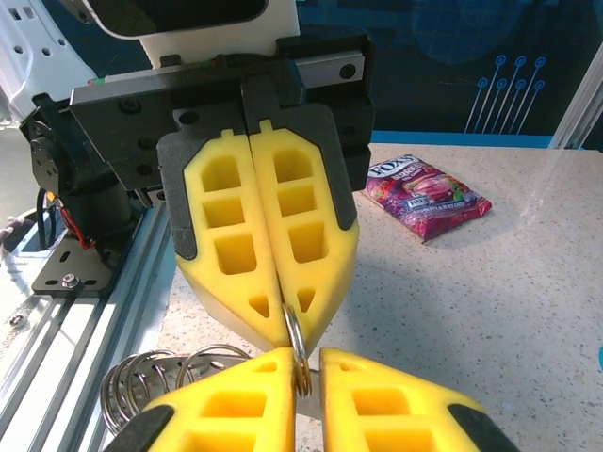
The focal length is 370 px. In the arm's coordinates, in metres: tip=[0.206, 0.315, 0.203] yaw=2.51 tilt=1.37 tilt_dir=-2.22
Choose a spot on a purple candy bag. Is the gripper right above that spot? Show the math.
Purple candy bag: pixel (425, 196)
Where the gripper would land: below the picture
Gap right in the picture ~ 0.164 m
Gap up in the picture ~ 0.334 m
Picture right, in the arm's axes = (cos(yaw), sin(yaw)) = (cos(2.51), sin(2.51)) = (-0.807, 0.590)
Picture up, in the arm's axes = (-sin(yaw), cos(yaw)) = (-0.590, -0.807)
Move = gap right * picture right + gap up * picture up = 0.164 * (-0.807, 0.590) + 0.334 * (-0.590, -0.807) = (-0.329, -0.173) m
New position = tip + move = (0.206, 0.315) + (-0.329, -0.173) = (-0.123, 0.142) m
Distance to move = sqrt((-0.329)**2 + (-0.173)**2) = 0.372 m
Lined up (within 0.02 m)? 0.372 >= 0.02, so no
